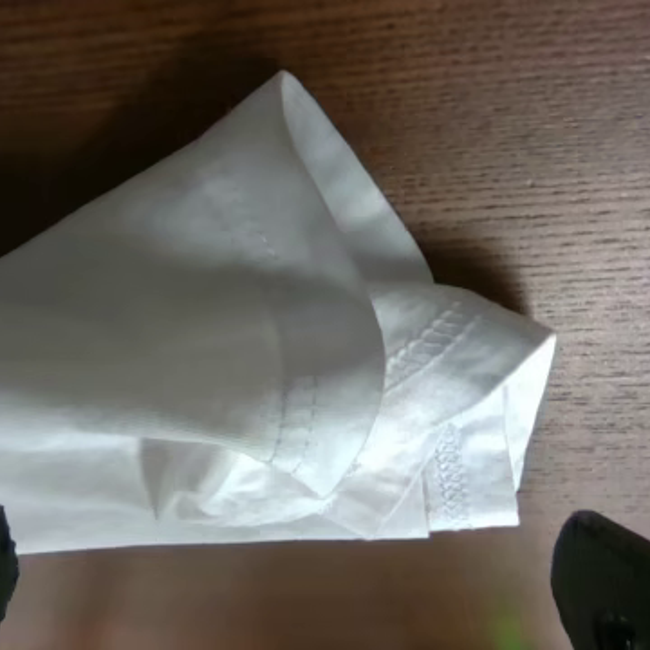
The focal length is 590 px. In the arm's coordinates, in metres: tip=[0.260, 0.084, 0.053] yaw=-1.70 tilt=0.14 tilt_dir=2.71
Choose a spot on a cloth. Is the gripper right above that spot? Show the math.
Cloth: pixel (206, 376)
Spot straight below the gripper: (291, 391)
Error right in the image ≈ -0.018 m
Error up in the image ≈ 0.003 m
Image right, in the arm's axes = (cos(yaw), sin(yaw)) = (cos(-1.70), sin(-1.70)) = (-0.129, -0.992)
Image up, in the arm's axes = (-sin(yaw), cos(yaw)) = (0.992, -0.129)
Move = error right × image right + error up × image up = -0.018 × (-0.129, -0.992) + 0.003 × (0.992, -0.129) = (0.005, 0.017) m
Target = tip + move = (0.260, 0.084) + (0.005, 0.017) = (0.265, 0.101) m
Distance to move = √(0.005² + 0.017²) = 0.018 m
Lined up (within 0.02 m)? 0.018 < 0.02, so yes
